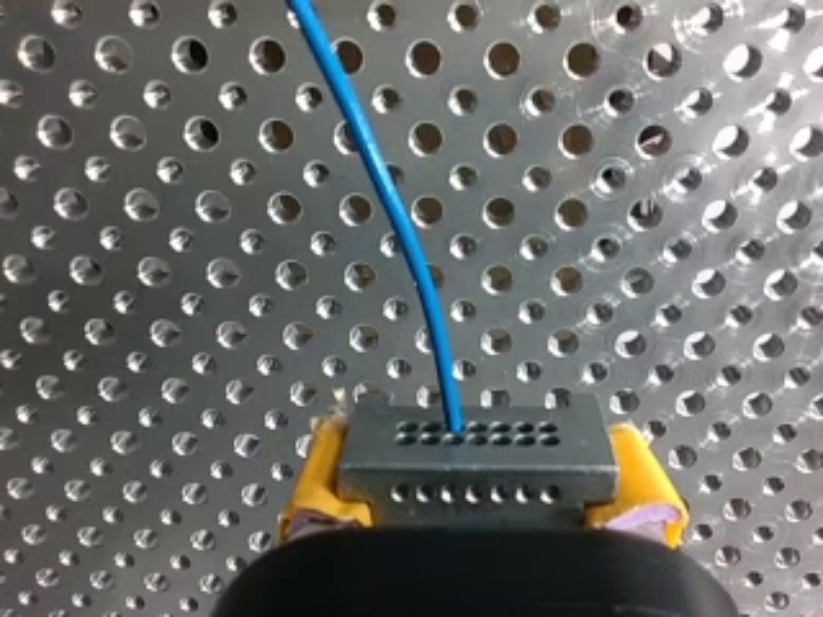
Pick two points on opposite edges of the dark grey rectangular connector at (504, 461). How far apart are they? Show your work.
Actual size ≈ 4.0 cm
Endpoints: (340, 461), (613, 461)
Size in the image = 613 - 340 = 273 px
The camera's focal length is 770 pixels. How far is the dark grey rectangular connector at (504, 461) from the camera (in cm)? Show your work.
Depth = focal length · actual size / size in the image = 770 · 4.0 / 273 = 11.3 cm
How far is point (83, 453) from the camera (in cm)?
25.6
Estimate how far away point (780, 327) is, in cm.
22.7
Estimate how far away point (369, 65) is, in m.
0.199
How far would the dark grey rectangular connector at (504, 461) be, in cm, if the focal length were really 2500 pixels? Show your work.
Depth = focal length · actual size / size in the image = 2500 · 4.0 / 273 = 36.6 cm
